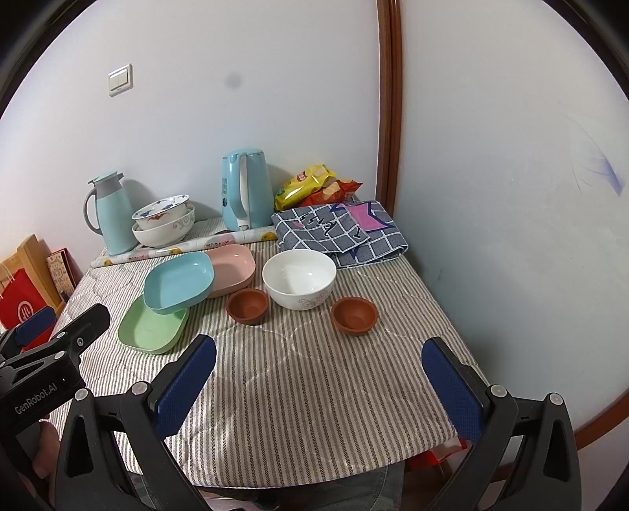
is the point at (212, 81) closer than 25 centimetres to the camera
no
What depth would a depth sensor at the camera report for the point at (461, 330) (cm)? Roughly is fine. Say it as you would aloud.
fifty centimetres
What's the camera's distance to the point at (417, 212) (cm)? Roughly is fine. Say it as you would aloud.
sixty-four centimetres
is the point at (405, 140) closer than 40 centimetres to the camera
no
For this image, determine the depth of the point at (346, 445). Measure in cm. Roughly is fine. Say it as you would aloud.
twenty-three centimetres
